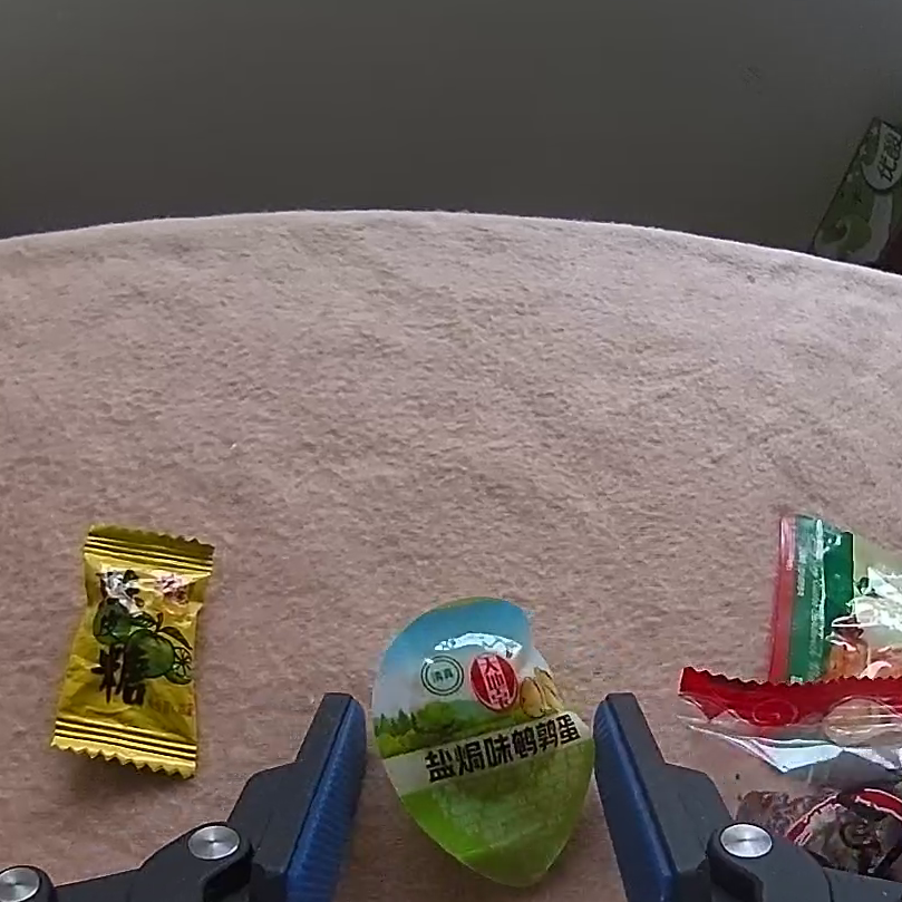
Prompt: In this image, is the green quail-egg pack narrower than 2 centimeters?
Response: No

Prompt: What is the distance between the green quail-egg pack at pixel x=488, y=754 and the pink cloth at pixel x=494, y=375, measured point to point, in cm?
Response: 11.3

